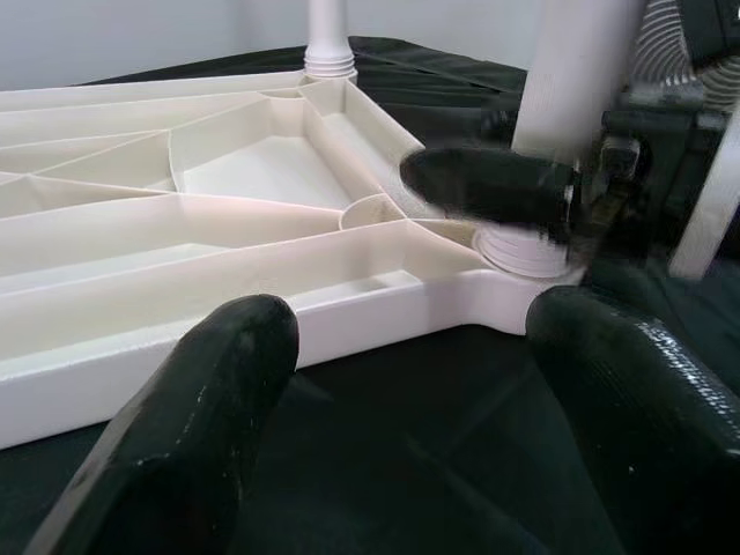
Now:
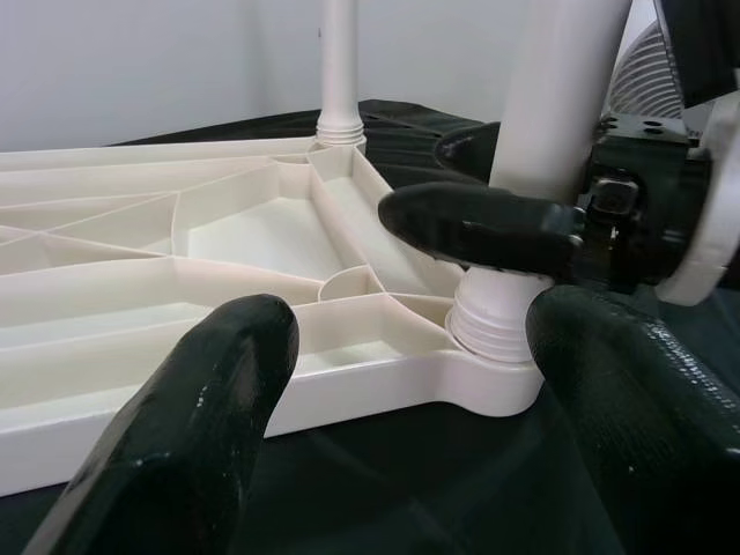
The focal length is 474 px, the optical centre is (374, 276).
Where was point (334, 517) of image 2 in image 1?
[374, 438]
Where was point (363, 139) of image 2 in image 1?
[354, 71]
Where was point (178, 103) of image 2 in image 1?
[152, 39]
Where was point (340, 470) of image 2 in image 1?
[374, 394]
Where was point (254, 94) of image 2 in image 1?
[233, 29]
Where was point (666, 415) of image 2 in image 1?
on the gripper
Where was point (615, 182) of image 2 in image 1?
moved
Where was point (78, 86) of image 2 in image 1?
[39, 19]
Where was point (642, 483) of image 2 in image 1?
on the gripper
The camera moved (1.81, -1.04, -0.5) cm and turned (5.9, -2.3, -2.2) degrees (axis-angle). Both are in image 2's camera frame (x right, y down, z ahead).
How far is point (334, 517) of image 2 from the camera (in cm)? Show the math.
Same point in image 1: (374, 438)
Lens distortion: small
Corrected for the turn = (374, 438) rotated by (-5.9, 2.3, 2.2) degrees = (386, 495)
Shift in x = 386 - 334 = 52 px
Pixels from centre = 386 - 374 = 12 px
Depth = (focal length · move right - pixels from centre · move ahead) / shift = (474 · 1.81 - 12 · (-0.5)) / 52 = (857.94 - (-6)) / 52 = 863.94 / 52 = 16.6 cm
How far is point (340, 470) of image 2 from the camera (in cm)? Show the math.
Same point in image 1: (374, 394)
Lens distortion: small
Corrected for the turn = (374, 394) rotated by (-5.9, 2.3, 2.2) degrees = (388, 448)
Shift in x = 388 - 340 = 48 px
Pixels from centre = 388 - 374 = 14 px
Depth = (focal length · move right - pixels from centre · move ahead) / shift = (474 · 1.81 - 14 · (-0.5)) / 48 = (857.94 - (-7)) / 48 = 864.94 / 48 = 18.0 cm
